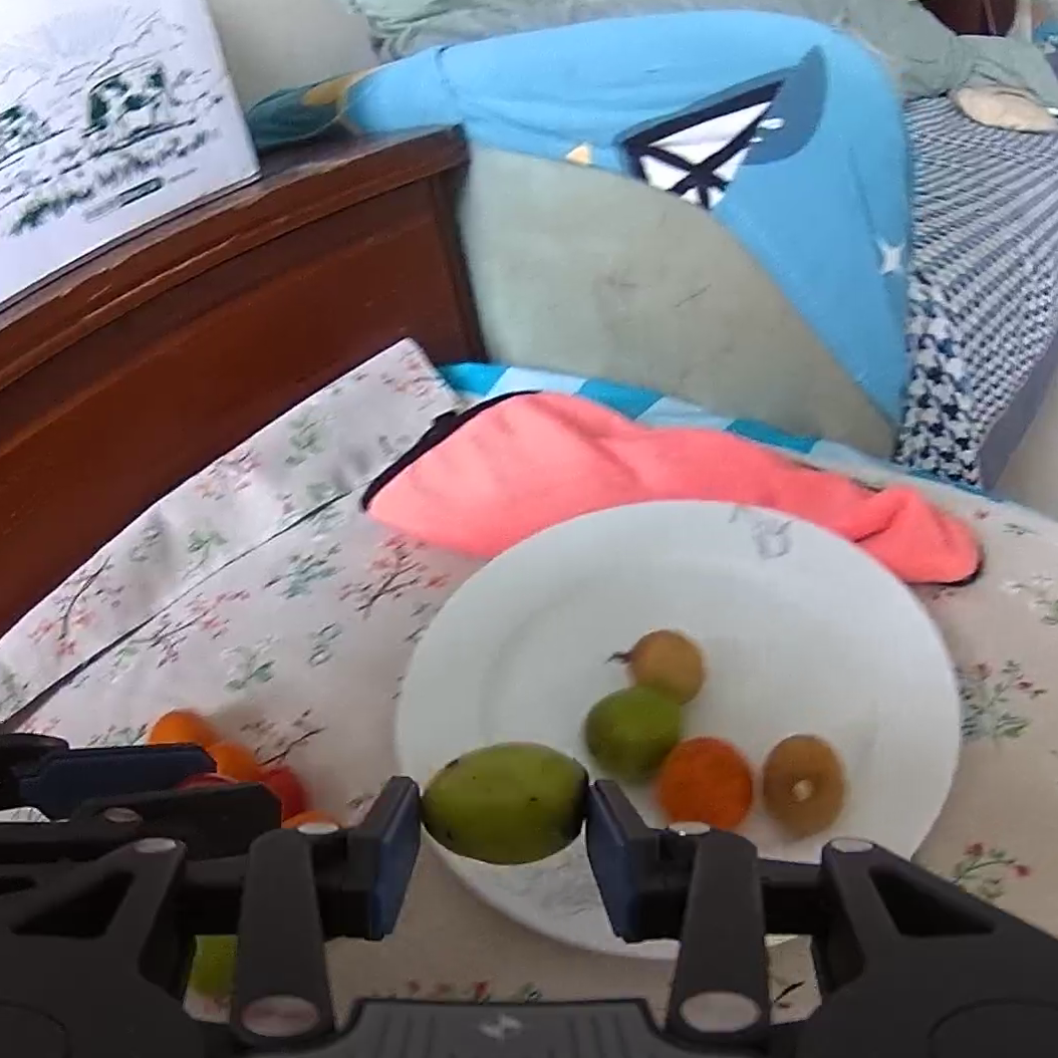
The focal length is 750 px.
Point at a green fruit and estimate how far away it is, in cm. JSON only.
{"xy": [505, 804], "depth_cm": 13.6}
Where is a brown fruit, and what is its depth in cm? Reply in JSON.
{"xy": [668, 664], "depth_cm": 25.3}
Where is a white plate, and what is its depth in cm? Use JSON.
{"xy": [811, 588], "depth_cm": 28.4}
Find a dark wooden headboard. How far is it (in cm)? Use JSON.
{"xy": [108, 377], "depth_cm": 36.5}
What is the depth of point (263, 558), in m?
0.403
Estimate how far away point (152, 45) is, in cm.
32.2
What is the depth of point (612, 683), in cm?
27.9
